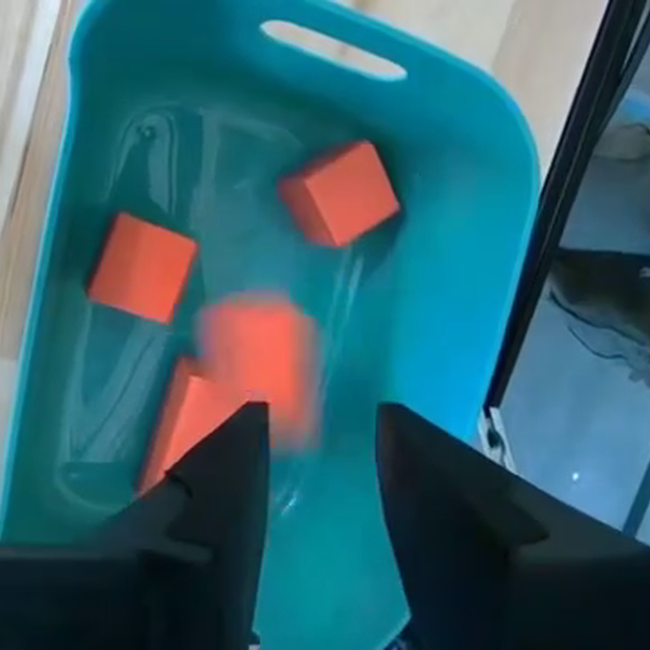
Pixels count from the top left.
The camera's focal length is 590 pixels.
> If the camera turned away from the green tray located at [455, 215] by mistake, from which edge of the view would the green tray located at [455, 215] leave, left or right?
Right
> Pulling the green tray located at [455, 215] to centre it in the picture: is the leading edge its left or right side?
Left
